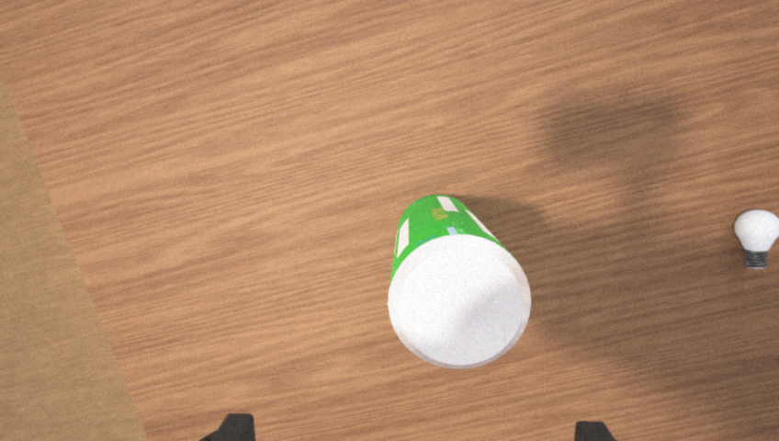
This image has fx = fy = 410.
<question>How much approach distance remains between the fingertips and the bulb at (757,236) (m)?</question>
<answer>That'd be 0.172 m.</answer>
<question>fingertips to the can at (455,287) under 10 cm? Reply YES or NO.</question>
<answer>YES</answer>
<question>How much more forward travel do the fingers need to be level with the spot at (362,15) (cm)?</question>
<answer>Approx. 19.5 cm.</answer>
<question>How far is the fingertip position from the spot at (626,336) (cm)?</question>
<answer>25.3 cm, roughly.</answer>
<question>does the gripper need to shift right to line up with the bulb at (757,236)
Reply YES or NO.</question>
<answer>YES</answer>
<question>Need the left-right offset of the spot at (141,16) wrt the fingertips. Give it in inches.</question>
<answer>It's 6.9 in to the left.</answer>
